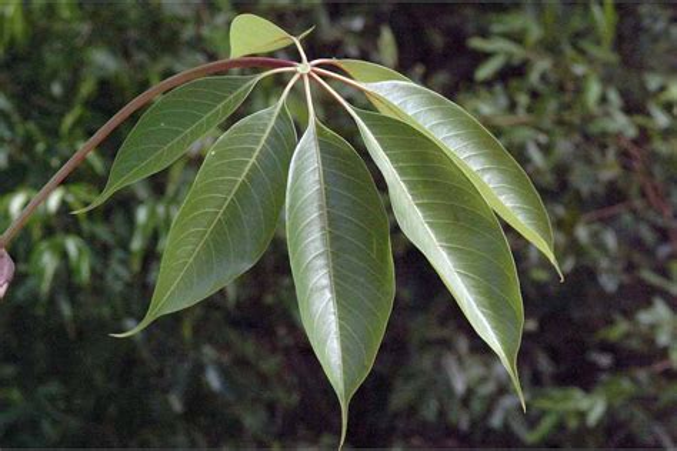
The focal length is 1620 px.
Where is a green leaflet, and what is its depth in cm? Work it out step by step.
Pixel: (339, 259)
Edge pixels: (324, 127), (342, 441)
Apparent span = √((342 − 324)² + (441 − 127)²) = 315 px
Real span ≈ 15.0 cm
Distance = focal length × real span / apparent span = 1620 × 15.0 / 315 = 77.1 cm
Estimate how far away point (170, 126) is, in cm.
81.5
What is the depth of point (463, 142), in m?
0.79
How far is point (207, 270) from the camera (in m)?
0.79
